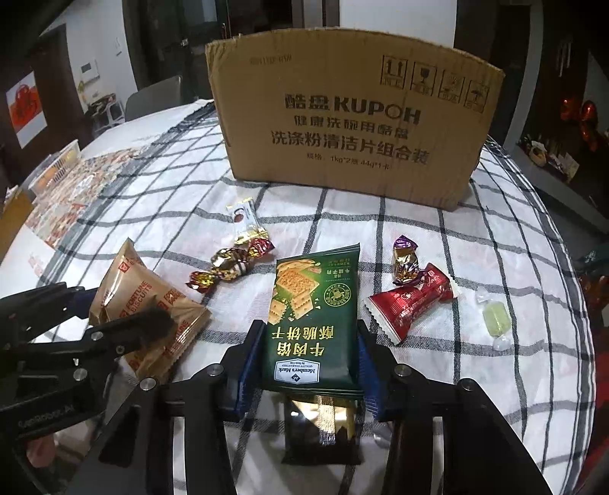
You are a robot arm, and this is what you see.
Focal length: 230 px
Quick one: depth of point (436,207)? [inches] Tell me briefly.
Depth: 8.0 inches.
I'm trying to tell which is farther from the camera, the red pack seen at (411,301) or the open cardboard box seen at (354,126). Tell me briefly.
the open cardboard box
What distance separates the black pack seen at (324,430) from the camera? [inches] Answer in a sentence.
I'd estimate 3.7 inches.
